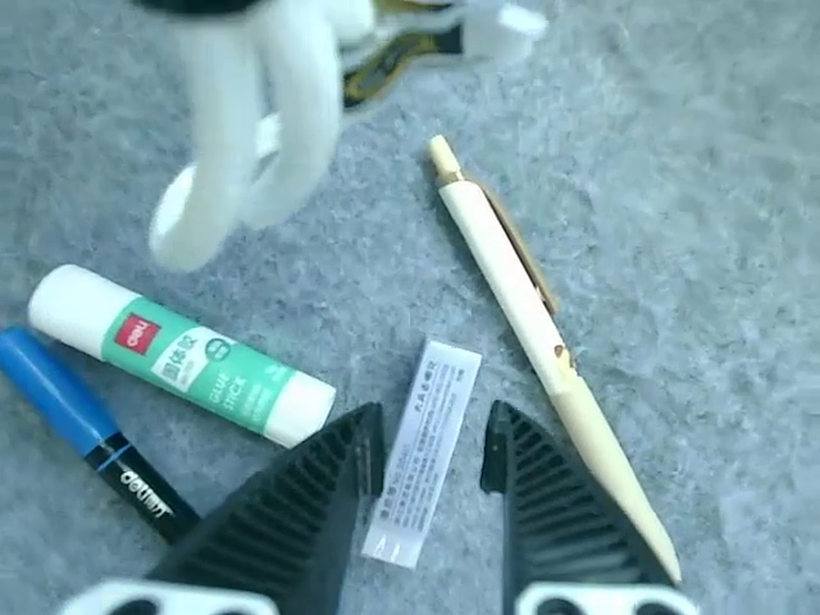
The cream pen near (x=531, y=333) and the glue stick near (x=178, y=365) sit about 9 centimetres from each other.
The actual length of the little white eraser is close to 6 centimetres.
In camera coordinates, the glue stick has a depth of 15 centimetres.
